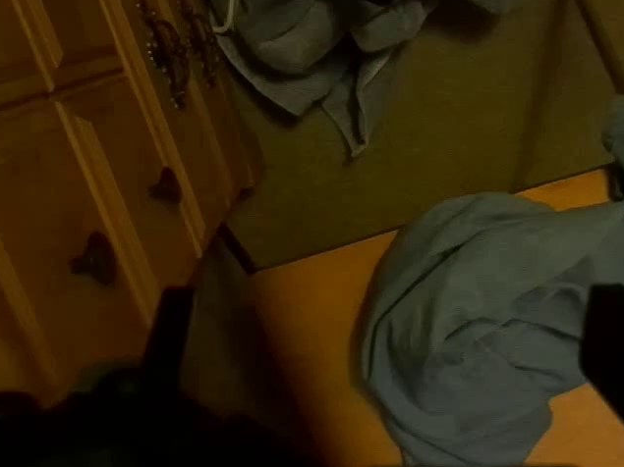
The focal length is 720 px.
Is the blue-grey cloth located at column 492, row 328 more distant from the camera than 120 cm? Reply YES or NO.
NO
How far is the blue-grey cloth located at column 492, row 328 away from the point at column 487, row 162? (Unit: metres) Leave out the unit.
0.483
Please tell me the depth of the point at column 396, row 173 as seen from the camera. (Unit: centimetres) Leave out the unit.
102.7
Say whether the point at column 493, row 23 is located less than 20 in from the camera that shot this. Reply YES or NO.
NO
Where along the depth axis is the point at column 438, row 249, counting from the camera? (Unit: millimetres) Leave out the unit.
590
